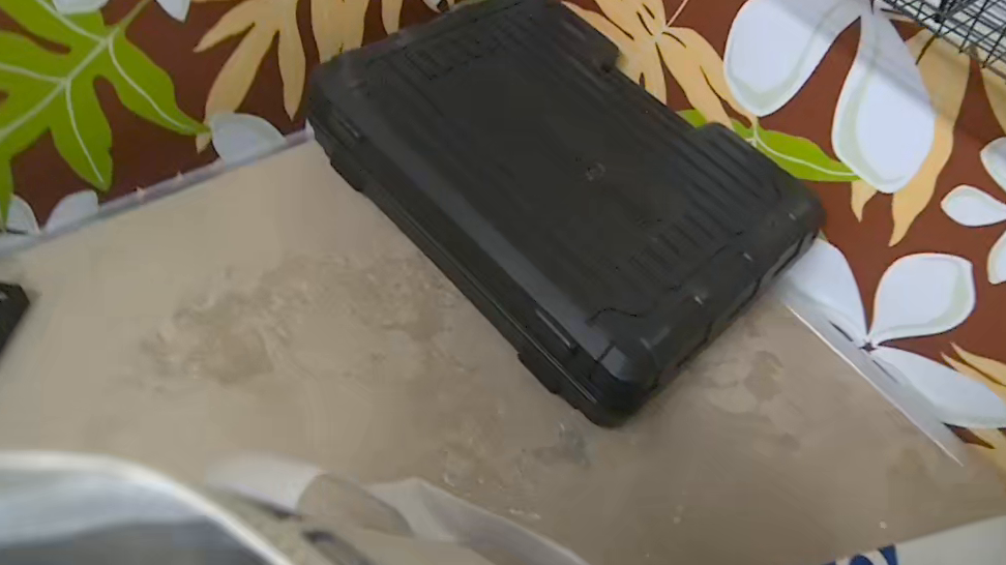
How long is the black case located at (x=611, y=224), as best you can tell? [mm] 355 millimetres.
